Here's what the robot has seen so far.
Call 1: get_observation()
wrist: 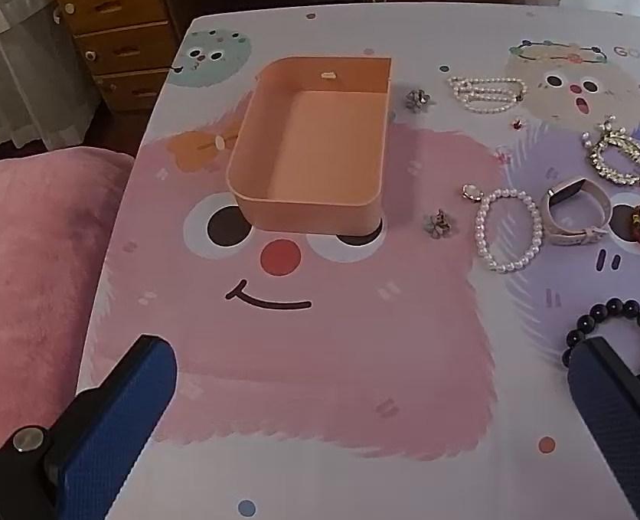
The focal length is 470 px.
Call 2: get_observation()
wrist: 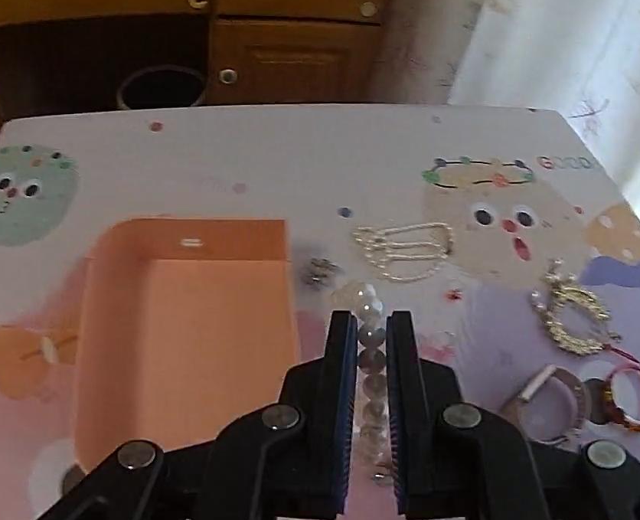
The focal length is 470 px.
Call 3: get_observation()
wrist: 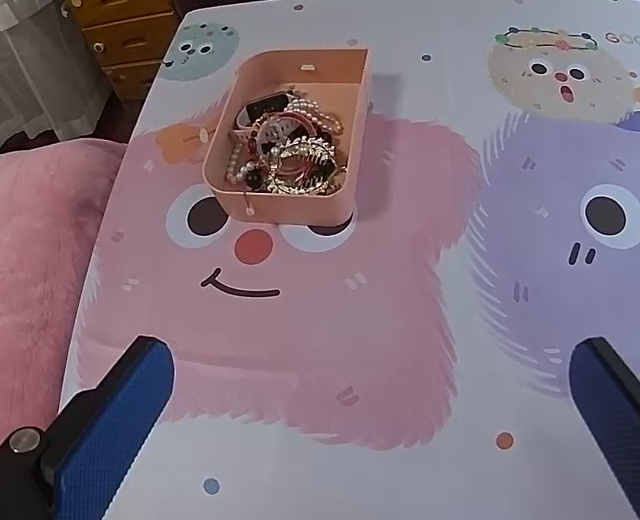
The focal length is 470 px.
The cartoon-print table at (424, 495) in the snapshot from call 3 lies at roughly 30 cm from the camera.
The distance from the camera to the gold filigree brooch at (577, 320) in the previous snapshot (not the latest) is 36 cm.
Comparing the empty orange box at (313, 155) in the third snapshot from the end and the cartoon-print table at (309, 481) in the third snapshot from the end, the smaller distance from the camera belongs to the cartoon-print table.
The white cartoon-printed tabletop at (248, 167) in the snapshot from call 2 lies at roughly 41 cm from the camera.
